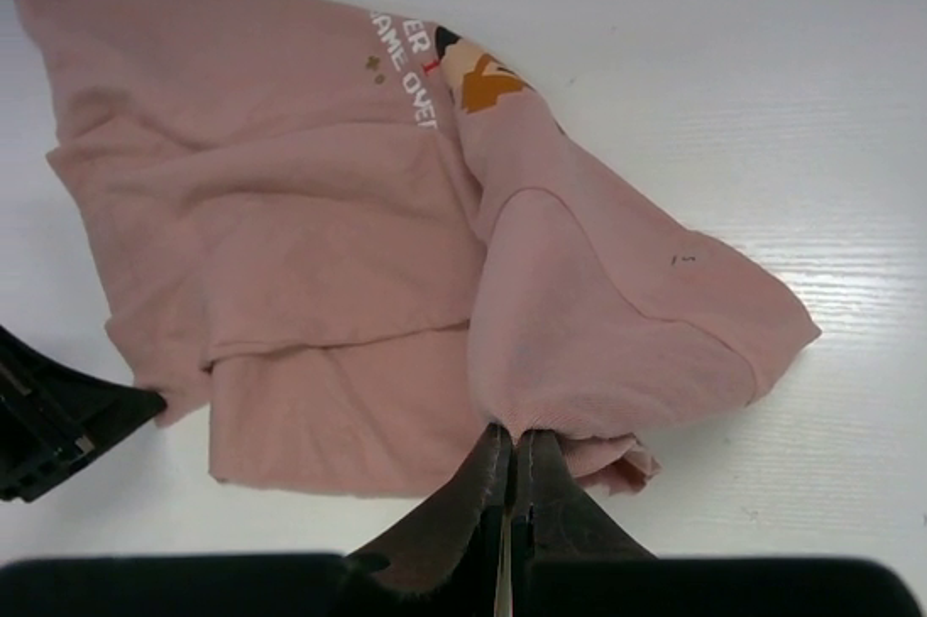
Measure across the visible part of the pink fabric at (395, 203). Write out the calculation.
Real size ≈ 32.3 cm
Edges: (332, 490), (436, 25)
Size in the image = √((436 − 332)² + (490 − 25)²) = 476 px
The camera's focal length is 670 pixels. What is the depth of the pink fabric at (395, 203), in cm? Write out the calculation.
Depth = focal length × real size ÷ size in the image = 670 × 32.3 ÷ 476 = 45.5 cm
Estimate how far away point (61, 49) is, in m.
0.520
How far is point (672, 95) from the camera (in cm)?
42.9
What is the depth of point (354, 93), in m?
0.472
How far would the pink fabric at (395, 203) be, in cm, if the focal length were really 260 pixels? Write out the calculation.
Depth = focal length × real size ÷ size in the image = 260 × 32.3 ÷ 476 = 17.6 cm
